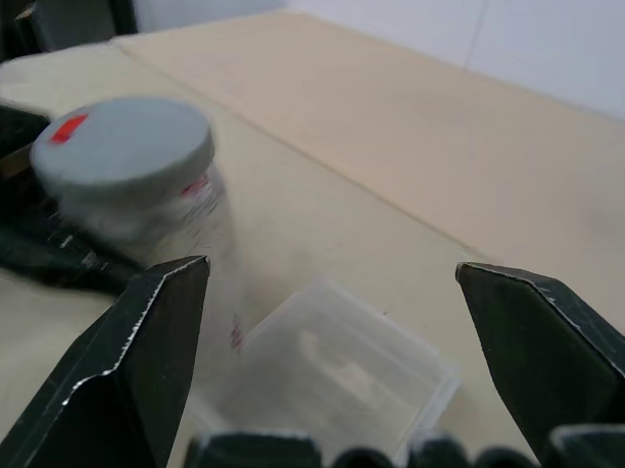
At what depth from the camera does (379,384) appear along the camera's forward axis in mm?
225

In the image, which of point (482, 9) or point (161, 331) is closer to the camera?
point (161, 331)

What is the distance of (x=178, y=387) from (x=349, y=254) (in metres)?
0.23

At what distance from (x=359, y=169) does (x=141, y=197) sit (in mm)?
301

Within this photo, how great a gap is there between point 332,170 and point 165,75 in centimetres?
30.5

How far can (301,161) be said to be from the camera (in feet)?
1.29

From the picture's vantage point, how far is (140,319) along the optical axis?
0.07 meters

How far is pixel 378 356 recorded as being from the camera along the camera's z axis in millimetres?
237

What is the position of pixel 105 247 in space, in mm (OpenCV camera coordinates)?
(-64, 4, 122)

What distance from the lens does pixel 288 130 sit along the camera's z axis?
43.8 centimetres

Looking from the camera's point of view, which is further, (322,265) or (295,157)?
(295,157)

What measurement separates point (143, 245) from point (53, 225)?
38 millimetres

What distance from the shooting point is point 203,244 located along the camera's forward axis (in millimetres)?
135

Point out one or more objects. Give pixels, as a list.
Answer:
- clear box [339, 368]

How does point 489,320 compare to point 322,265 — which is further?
point 322,265

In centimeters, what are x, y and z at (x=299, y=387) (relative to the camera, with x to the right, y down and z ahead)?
(-0.7, 8.5, 22.1)

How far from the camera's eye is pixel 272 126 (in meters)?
0.44

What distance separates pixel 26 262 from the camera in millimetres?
125
